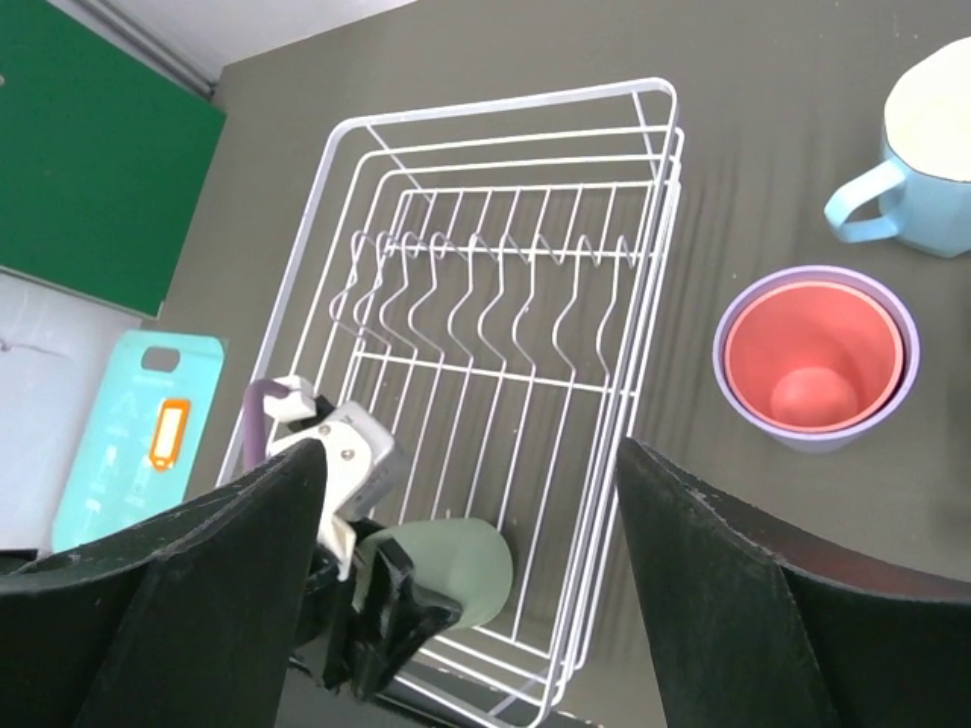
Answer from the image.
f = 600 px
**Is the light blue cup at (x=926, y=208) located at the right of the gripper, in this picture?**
Yep.

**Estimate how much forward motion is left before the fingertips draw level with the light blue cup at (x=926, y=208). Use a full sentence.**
The approach-axis offset between the TCP and the light blue cup at (x=926, y=208) is 18.7 centimeters.

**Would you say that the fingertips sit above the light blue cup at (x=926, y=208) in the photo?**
Nope.

